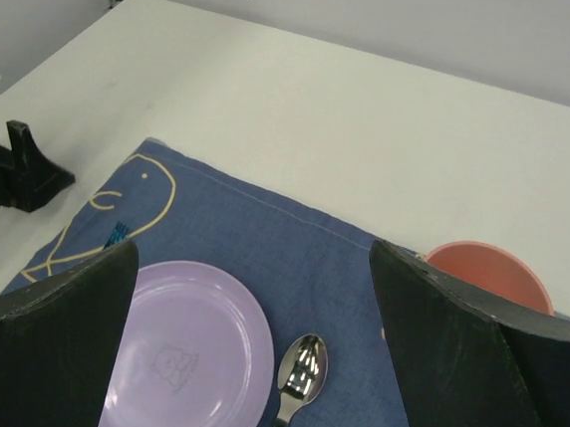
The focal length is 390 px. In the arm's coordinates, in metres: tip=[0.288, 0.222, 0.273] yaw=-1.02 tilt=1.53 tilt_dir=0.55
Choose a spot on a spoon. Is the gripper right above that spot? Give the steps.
Spoon: at (304, 363)
Spot straight below the gripper: (281, 389)
Gap right in the picture ≈ 0.022 m
Gap up in the picture ≈ 0.016 m
Picture right, in the arm's axes = (cos(yaw), sin(yaw)) = (cos(-1.02), sin(-1.02)) = (0.523, -0.852)
Picture up, in the arm's axes = (-sin(yaw), cos(yaw)) = (0.852, 0.523)
Move = gap right · picture right + gap up · picture up = 0.022 · (0.523, -0.852) + 0.016 · (0.852, 0.523) = (0.025, -0.010) m
Target = tip + move = (0.288, 0.222) + (0.025, -0.010) = (0.313, 0.212) m
Distance to move = √(0.025² + (-0.010)²) = 0.027 m
Lined up (within 0.02 m)? 0.027 ≥ 0.02, so no
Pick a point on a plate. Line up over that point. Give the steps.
Plate: at (193, 373)
Spot straight below the gripper: (281, 389)
Gap right in the picture ≈ -0.082 m
Gap up in the picture ≈ 0.017 m
Picture right, in the arm's axes = (cos(yaw), sin(yaw)) = (cos(-1.02), sin(-1.02)) = (0.523, -0.852)
Picture up, in the arm's axes = (-sin(yaw), cos(yaw)) = (0.852, 0.523)
Move = gap right · picture right + gap up · picture up = -0.082 · (0.523, -0.852) + 0.017 · (0.852, 0.523) = (-0.028, 0.079) m
Target = tip + move = (0.288, 0.222) + (-0.028, 0.079) = (0.260, 0.301) m
Distance to move = √((-0.028)² + 0.079²) = 0.084 m
Lined up before the move (within 0.02 m)? 0.084 ≥ 0.02, so no
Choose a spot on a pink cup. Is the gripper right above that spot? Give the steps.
Pink cup: at (483, 265)
Spot straight below the gripper: (281, 389)
Gap right in the picture ≈ 0.159 m
Gap up in the picture ≈ 0.063 m
Picture right, in the arm's axes = (cos(yaw), sin(yaw)) = (cos(-1.02), sin(-1.02)) = (0.523, -0.852)
Picture up, in the arm's axes = (-sin(yaw), cos(yaw)) = (0.852, 0.523)
Move = gap right · picture right + gap up · picture up = 0.159 · (0.523, -0.852) + 0.063 · (0.852, 0.523) = (0.137, -0.103) m
Target = tip + move = (0.288, 0.222) + (0.137, -0.103) = (0.425, 0.119) m
Distance to move = √(0.137² + (-0.103)²) = 0.171 m
Lined up (within 0.02 m)? 0.171 ≥ 0.02, so no
